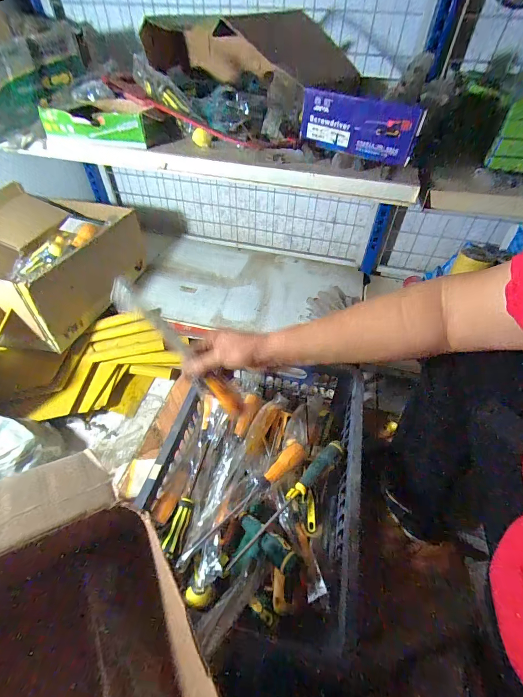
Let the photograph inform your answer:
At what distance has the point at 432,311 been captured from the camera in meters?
0.336

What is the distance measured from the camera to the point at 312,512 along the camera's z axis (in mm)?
492

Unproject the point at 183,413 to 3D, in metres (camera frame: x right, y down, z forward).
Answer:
(-0.133, 0.112, 0.532)

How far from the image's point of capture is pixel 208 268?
3.106 ft

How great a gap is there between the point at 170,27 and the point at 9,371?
2.406 feet

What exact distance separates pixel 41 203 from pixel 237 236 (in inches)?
21.03

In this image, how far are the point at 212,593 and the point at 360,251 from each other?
936 mm

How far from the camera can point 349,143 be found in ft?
1.579

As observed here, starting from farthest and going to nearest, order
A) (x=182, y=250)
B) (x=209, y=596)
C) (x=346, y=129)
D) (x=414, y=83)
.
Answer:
(x=182, y=250) → (x=414, y=83) → (x=346, y=129) → (x=209, y=596)

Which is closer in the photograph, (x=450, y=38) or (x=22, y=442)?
(x=22, y=442)

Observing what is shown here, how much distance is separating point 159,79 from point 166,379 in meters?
0.584

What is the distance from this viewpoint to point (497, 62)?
0.639 meters

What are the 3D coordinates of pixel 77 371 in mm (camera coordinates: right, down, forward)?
(-419, 52, 709)

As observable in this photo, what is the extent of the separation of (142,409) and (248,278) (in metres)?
0.467

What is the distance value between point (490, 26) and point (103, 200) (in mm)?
1027

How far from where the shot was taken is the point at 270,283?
36.23 inches

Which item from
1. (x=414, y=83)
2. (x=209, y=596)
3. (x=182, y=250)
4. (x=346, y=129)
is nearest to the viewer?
(x=209, y=596)

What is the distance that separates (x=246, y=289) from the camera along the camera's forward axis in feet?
2.928

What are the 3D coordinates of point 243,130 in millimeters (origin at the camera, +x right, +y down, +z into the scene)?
(-28, -338, 483)

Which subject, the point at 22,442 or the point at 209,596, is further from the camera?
the point at 22,442

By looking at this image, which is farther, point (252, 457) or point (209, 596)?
point (252, 457)

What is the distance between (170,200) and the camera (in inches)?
37.94

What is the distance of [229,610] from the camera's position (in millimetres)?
372
